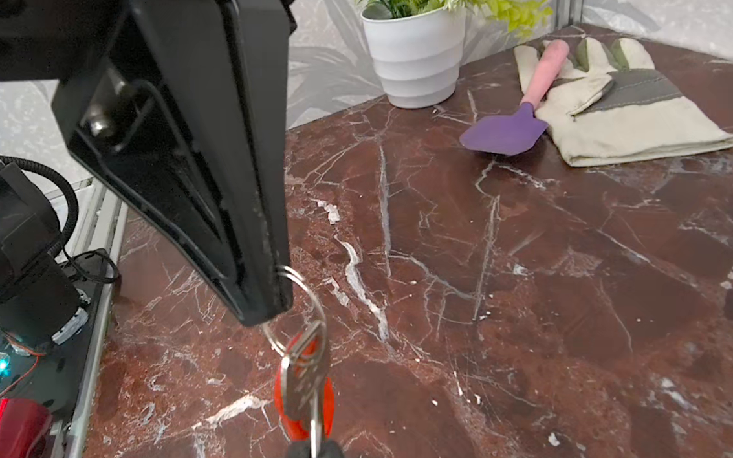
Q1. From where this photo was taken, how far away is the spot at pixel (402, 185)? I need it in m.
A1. 0.466 metres.

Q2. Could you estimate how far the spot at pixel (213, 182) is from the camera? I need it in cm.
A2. 10.6 centimetres.

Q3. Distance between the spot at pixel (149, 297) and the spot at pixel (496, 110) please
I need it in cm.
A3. 43.7 centimetres.

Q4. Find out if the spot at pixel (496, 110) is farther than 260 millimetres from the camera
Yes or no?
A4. Yes.

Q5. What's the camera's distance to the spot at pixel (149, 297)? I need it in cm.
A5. 40.0 centimetres.

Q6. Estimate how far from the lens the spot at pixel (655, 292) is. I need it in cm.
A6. 32.3 centimetres.

